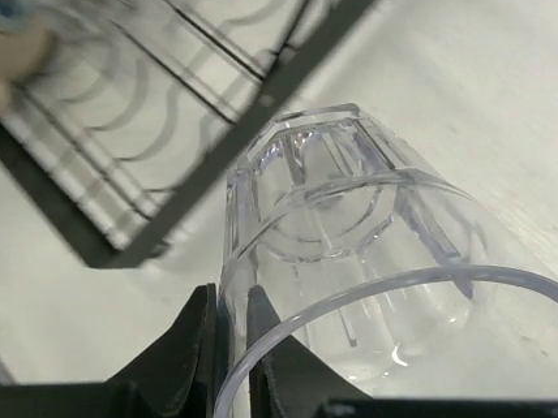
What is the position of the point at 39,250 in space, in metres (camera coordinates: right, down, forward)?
(-0.197, 0.034, 0.407)

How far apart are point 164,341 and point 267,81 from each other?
0.223m

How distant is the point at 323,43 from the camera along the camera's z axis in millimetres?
312

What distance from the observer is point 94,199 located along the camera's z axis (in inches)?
15.47

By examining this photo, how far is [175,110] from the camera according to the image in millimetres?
387

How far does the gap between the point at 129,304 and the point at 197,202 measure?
104mm

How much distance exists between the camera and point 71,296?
15.53 inches

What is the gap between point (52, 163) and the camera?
0.396 meters

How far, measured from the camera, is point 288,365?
8.3 centimetres

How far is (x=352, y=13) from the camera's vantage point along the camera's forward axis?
1.023 feet

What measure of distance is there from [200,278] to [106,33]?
20.9cm

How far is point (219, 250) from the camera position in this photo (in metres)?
0.366

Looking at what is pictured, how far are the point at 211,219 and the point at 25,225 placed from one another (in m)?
0.170

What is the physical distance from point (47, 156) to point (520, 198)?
1.117ft

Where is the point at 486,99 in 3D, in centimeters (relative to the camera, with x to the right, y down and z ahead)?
(12.8, -6.8, 32.8)

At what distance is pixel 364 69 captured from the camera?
0.350 metres

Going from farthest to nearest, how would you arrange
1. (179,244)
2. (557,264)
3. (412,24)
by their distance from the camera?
1. (179,244)
2. (412,24)
3. (557,264)

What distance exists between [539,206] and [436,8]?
14.1 cm

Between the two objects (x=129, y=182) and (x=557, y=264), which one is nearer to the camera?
(x=557, y=264)

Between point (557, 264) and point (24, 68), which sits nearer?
point (557, 264)

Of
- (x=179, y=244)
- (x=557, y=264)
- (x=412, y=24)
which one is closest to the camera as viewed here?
(x=557, y=264)

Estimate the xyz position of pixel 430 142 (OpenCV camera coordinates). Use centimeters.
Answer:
(9.6, -4.2, 33.5)

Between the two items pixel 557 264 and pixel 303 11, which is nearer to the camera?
pixel 557 264
